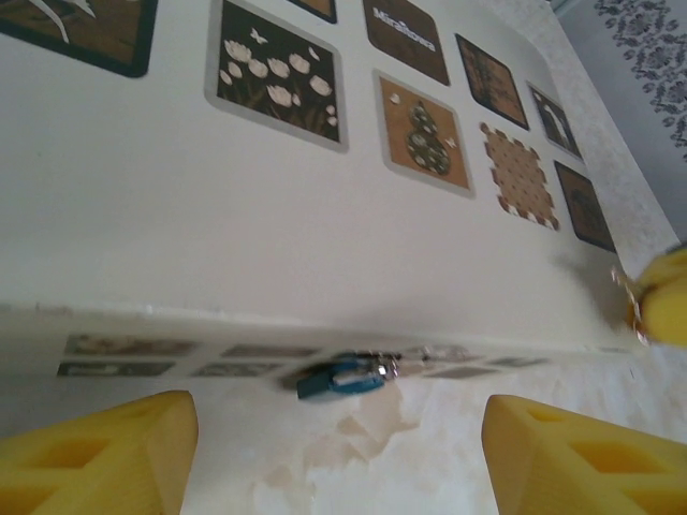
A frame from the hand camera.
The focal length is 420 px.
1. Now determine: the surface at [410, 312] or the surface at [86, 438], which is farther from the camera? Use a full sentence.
Seen from the camera, of the surface at [410, 312] and the surface at [86, 438] the further one is the surface at [410, 312].
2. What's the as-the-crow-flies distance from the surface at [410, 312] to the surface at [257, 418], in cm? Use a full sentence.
distance from the surface at [410, 312] to the surface at [257, 418] is roughly 8.6 cm
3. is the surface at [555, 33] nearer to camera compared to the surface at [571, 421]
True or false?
false
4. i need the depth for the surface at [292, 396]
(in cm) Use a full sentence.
Relative to the camera, the surface at [292, 396] sits at a depth of 16.8 cm.
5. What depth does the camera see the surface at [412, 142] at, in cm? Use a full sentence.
The camera is separated from the surface at [412, 142] by 13.0 cm.
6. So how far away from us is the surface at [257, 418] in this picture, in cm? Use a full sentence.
By my estimate, the surface at [257, 418] is 15.7 cm from the camera.
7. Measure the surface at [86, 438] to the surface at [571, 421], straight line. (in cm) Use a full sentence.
As the crow flies, the surface at [86, 438] to the surface at [571, 421] is 8.6 cm.
